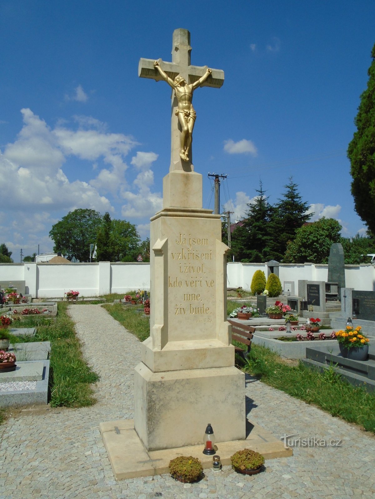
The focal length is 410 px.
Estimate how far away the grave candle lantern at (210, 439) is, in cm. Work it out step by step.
Edges: (209, 423), (209, 455)
Actual size ~ 29.7 cm
Apparent size = 455 - 423 = 32 px
Depth = focal length * actual size / apparent size = 410 * 29.7 / 32 = 380.5 cm
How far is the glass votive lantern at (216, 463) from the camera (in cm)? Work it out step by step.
Edges: (217, 455), (217, 470)
Actual size ~ 14.3 cm
Apparent size = 470 - 455 = 15 px
Depth = focal length * actual size / apparent size = 410 * 14.3 / 15 = 390.9 cm
